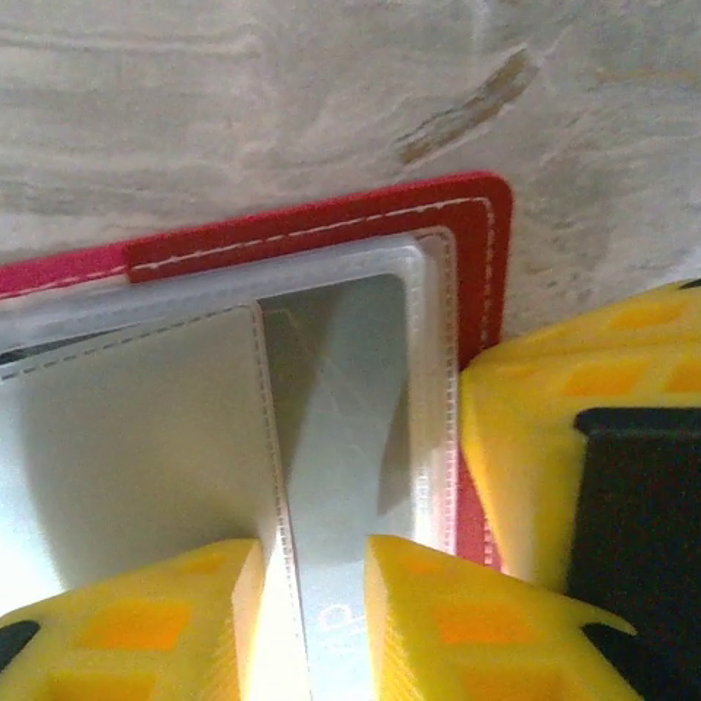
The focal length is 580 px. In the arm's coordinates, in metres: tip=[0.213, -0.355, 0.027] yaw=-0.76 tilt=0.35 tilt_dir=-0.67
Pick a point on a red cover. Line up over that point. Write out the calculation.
Red cover: at (470, 203)
Going straight down, the gripper lands at: (300, 549)
Error right in the image ≈ 0.030 m
Error up in the image ≈ 0.054 m
Image right, in the arm's axes = (cos(yaw), sin(yaw)) = (cos(-0.76), sin(-0.76)) = (0.725, -0.689)
Image up, in the arm's axes = (-sin(yaw), cos(yaw)) = (0.689, 0.725)
Move = error right · image right + error up · image up = 0.030 · (0.725, -0.689) + 0.054 · (0.689, 0.725) = (0.059, 0.018) m
New position = tip + move = (0.213, -0.355) + (0.059, 0.018) = (0.272, -0.337) m
Length of the move = √(0.059² + 0.018²) = 0.062 m
Already lined up (within 0.02 m)? 0.062 ≥ 0.02, so no
